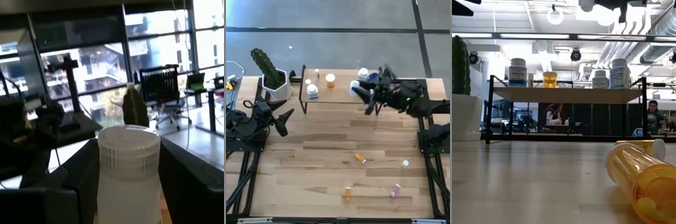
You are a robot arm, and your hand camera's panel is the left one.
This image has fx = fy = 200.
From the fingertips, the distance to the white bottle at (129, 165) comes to 19 millimetres.
